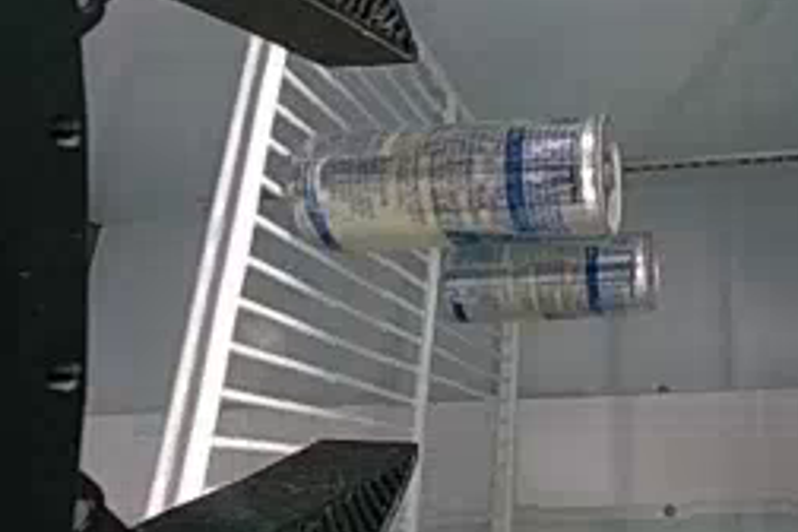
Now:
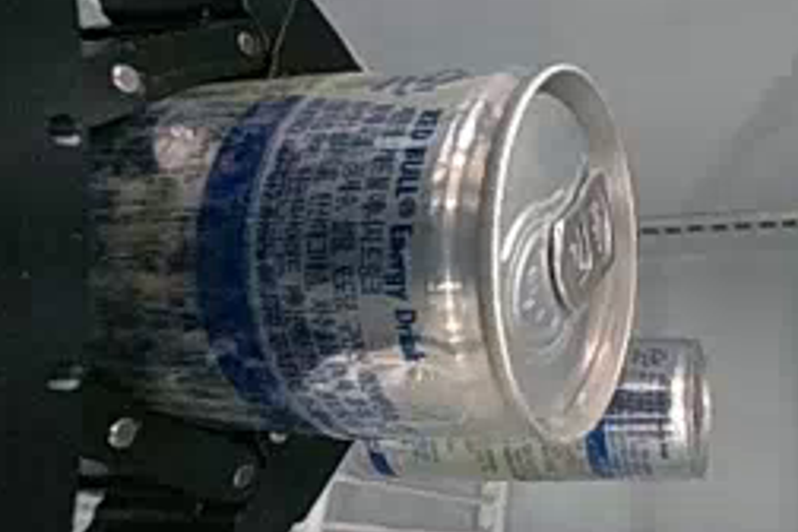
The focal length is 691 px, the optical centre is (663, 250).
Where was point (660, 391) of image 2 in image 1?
[629, 259]
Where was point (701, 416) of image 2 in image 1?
[653, 277]
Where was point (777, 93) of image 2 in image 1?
[698, 78]
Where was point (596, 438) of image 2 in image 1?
[592, 288]
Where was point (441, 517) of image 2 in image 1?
[472, 372]
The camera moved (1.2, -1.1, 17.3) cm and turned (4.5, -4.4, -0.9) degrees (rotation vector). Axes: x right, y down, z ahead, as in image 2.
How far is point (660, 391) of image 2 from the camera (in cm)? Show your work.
In image 1: (629, 259)
Lens distortion: small
Without the rotation = (629, 259) rotated by (-4.5, 4.4, 0.9) degrees = (682, 313)
Shift in y = 313 - 391 = -78 px
Pixels from centre = 313 - 250 = 63 px
Depth = (focal length * move down - pixels from centre * move ahead) / shift = (691 * (-1.1) - 63 * 17.3) / (-78) = (-760.1 - 1089.9) / (-78) = -1850 / (-78) = 23.7 cm
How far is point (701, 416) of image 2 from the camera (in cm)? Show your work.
In image 1: (653, 277)
Lens distortion: small
Without the rotation = (653, 277) rotated by (-4.5, 4.4, 0.9) degrees = (705, 332)
Shift in y = 332 - 416 = -84 px
Pixels from centre = 332 - 250 = 82 px
Depth = (focal length * move down - pixels from centre * move ahead) / shift = (691 * (-1.1) - 82 * 17.3) / (-84) = (-760.1 - 1418.6) / (-84) = -2178.7 / (-84) = 25.9 cm
